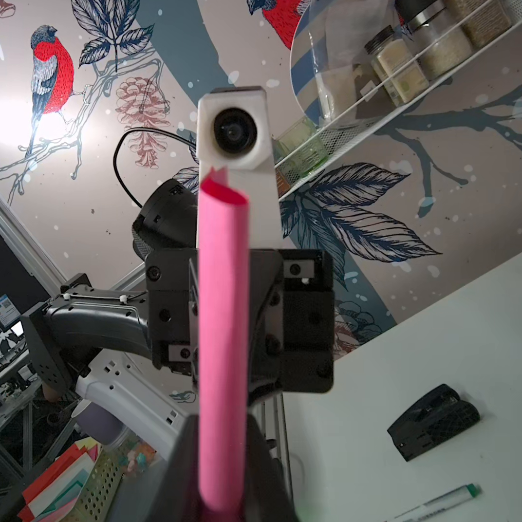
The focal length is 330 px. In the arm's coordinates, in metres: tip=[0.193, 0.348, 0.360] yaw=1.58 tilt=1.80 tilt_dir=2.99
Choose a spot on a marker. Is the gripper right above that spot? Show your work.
Marker: at (465, 492)
Where the gripper would land: below the picture
Offset right in the picture: about 0.089 m
Offset up in the picture: about 0.215 m
Picture right, in the arm's axes = (cos(yaw), sin(yaw)) = (cos(1.58), sin(1.58)) = (-0.009, 1.000)
Picture up, in the arm's axes = (-sin(yaw), cos(yaw)) = (-1.000, -0.009)
Move = offset right * picture right + offset up * picture up = 0.089 * (-0.009, 1.000) + 0.215 * (-1.000, -0.009) = (-0.216, 0.087) m
Target = tip + move = (0.193, 0.348) + (-0.216, 0.087) = (-0.023, 0.435) m
Length of the move = sqrt((-0.216)^2 + 0.087^2) = 0.233 m
Lined up (within 0.02 m)? 0.233 >= 0.02, so no
